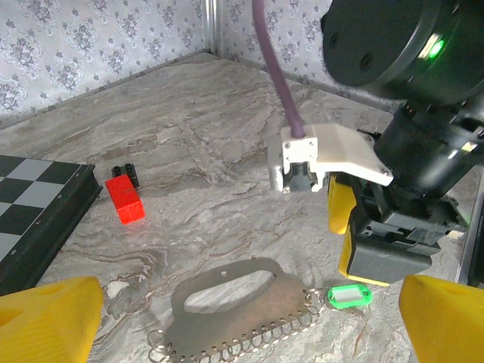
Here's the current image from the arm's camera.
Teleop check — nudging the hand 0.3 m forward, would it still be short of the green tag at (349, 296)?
no

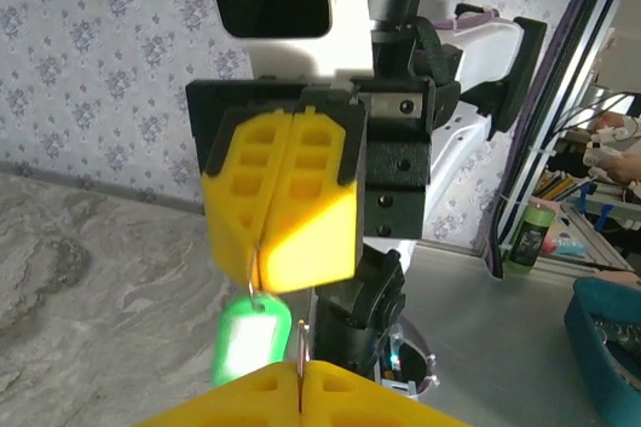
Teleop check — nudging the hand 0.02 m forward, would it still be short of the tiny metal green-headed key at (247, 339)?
yes

